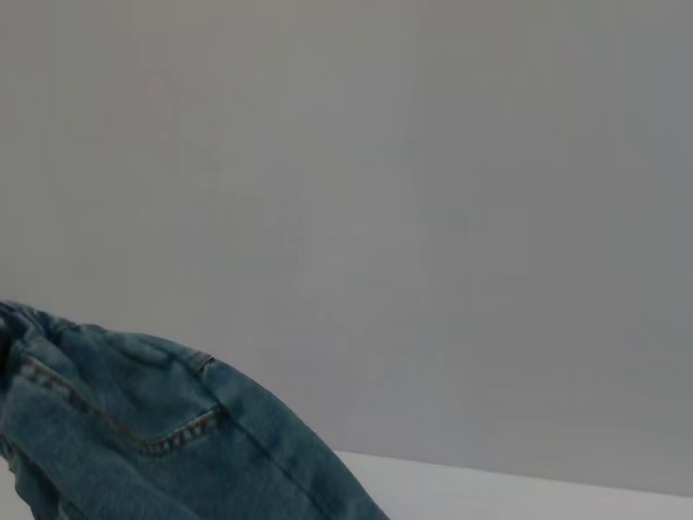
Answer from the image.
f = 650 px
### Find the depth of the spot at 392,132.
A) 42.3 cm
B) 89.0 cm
A)

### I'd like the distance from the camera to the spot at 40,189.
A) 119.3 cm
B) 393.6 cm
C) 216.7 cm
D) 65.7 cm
D)

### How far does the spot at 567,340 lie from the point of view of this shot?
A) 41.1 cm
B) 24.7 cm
A)

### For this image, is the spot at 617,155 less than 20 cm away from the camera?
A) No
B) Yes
A)

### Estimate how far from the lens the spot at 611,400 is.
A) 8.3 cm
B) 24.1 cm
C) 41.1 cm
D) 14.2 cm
C)

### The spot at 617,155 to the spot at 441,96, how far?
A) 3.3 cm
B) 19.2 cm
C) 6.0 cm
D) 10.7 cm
D)

